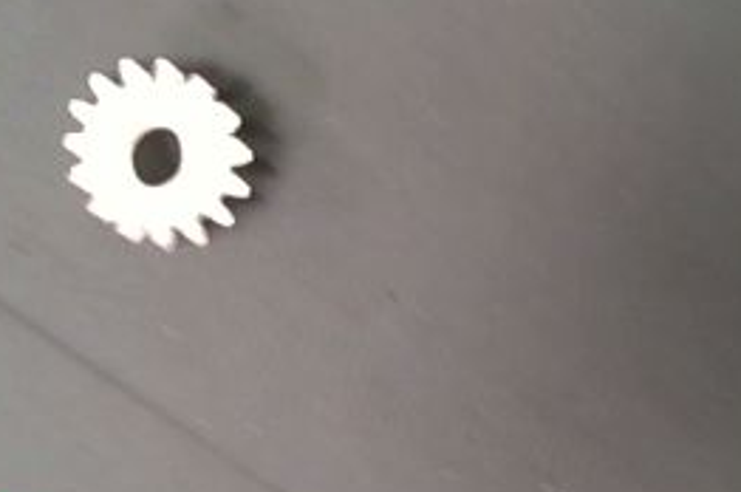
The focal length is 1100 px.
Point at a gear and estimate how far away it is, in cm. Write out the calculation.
Pixel: (156, 145)
Edge pixels: (89, 100), (230, 209)
Span in the image = √((230 - 89)² + (209 - 100)²) = 178 px
Actual span ≈ 3.9 cm
Distance from the camera = focal length · actual span / span in the image = 1100 · 3.9 / 178 = 24.1 cm
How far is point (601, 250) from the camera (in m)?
0.265
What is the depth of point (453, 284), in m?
0.271
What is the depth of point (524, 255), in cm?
26.7
